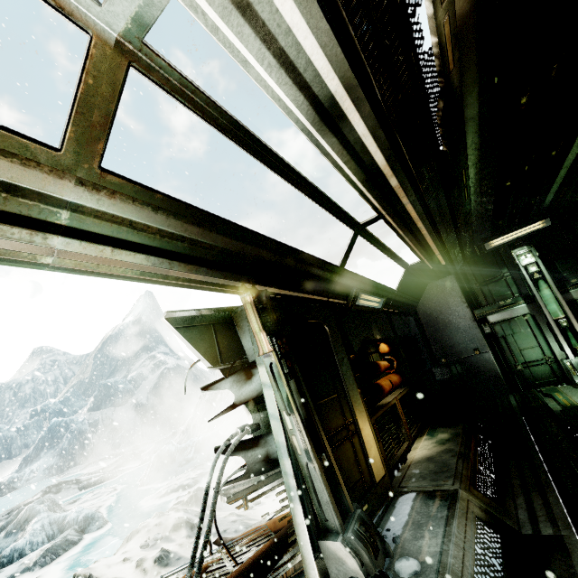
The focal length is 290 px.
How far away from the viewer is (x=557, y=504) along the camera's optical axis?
3.40 meters

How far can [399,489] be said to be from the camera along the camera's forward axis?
3828mm

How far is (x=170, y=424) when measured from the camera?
40500mm

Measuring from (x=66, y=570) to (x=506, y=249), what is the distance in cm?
1541

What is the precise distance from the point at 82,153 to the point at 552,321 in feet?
35.4

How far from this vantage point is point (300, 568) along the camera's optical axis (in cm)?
275

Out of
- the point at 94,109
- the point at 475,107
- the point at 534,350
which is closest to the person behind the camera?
the point at 94,109

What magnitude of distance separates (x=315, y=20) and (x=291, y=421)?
9.79ft

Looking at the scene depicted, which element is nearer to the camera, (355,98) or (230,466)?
(355,98)

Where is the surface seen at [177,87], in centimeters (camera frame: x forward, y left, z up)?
(182, 70, 127)

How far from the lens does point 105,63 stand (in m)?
1.52

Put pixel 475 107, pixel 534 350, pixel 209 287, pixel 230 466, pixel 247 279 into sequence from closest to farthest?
pixel 209 287 → pixel 247 279 → pixel 475 107 → pixel 534 350 → pixel 230 466

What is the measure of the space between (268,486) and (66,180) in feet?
23.3

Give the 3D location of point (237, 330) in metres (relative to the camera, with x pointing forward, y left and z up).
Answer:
(3.33, 0.59, -0.47)

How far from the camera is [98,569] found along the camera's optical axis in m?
3.93

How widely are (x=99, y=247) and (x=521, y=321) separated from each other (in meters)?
10.9

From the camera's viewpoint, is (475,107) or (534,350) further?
(534,350)

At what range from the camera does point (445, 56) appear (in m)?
2.72

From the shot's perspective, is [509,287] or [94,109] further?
[509,287]

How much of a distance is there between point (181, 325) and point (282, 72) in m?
2.49

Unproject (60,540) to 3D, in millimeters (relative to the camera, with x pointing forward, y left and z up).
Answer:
(8555, 6777, -7445)

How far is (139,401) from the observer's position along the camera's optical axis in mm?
43000

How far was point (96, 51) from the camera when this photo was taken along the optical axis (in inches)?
58.0
